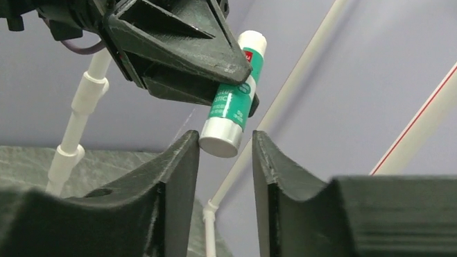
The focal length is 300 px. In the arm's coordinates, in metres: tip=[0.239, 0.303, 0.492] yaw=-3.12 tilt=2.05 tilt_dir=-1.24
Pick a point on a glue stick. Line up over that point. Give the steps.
Glue stick: at (220, 137)
Spot straight below the gripper: (226, 138)
Error right in the picture ≈ -0.004 m
Error up in the picture ≈ -0.011 m
Picture right, in the arm's axes = (cos(yaw), sin(yaw)) = (cos(-3.12), sin(-3.12)) = (-1.000, -0.022)
Picture up, in the arm's axes = (-sin(yaw), cos(yaw)) = (0.022, -1.000)
Move = error right × picture right + error up × picture up = -0.004 × (-1.000, -0.022) + (-0.011) × (0.022, -1.000) = (0.004, 0.011) m
Goal = tip + move = (0.239, 0.303) + (0.004, 0.011) = (0.243, 0.314) m
Length of the move = √(0.004² + 0.011²) = 0.012 m
Already lined up (within 0.02 m)? 0.012 < 0.02, so yes
